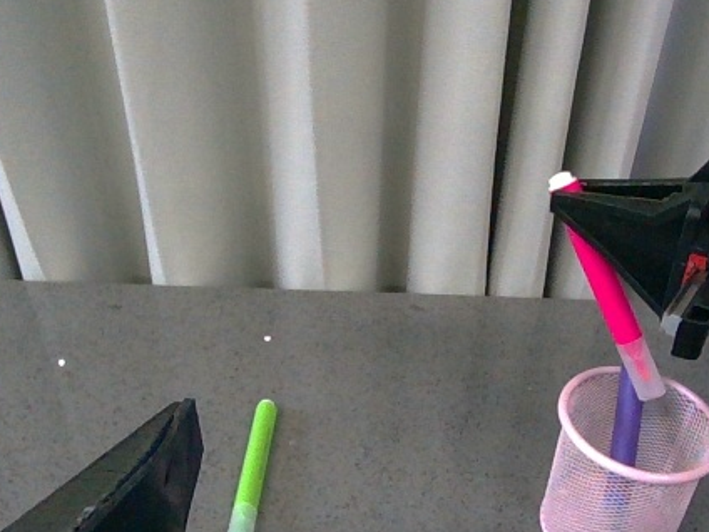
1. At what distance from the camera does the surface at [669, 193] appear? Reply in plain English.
Approximately 27.7 centimeters.
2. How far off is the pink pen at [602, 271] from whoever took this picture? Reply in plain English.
Close to 30.5 centimeters.
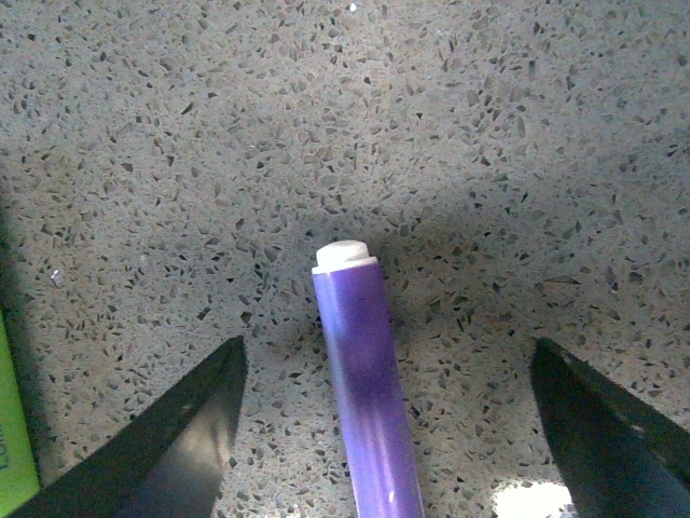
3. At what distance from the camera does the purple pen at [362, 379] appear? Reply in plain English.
Approximately 9.6 centimeters.
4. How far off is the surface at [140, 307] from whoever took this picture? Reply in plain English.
Close to 11.1 centimeters.
